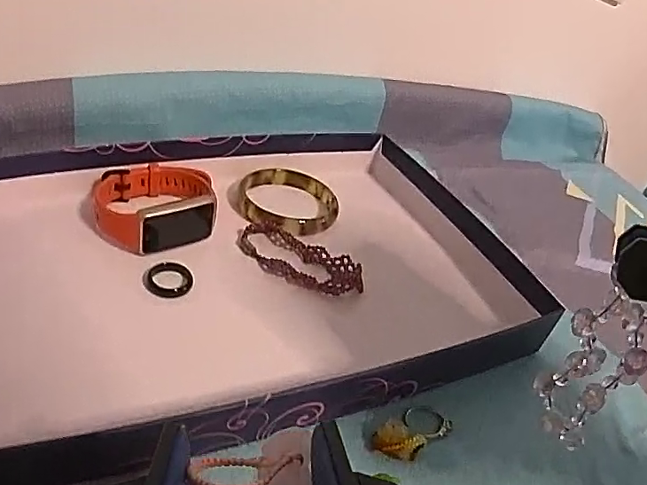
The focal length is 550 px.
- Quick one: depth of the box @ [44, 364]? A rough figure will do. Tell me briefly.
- The box @ [44, 364] has a depth from the camera of 214 mm.
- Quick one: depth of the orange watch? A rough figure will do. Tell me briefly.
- The orange watch has a depth from the camera of 275 mm.
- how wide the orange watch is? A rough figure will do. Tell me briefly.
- The estimated width of the orange watch is 64 mm.
